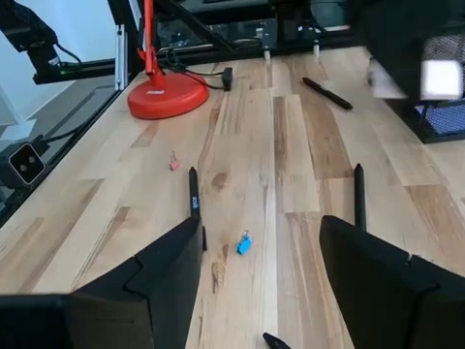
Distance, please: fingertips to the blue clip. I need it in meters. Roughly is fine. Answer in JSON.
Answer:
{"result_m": 0.19}
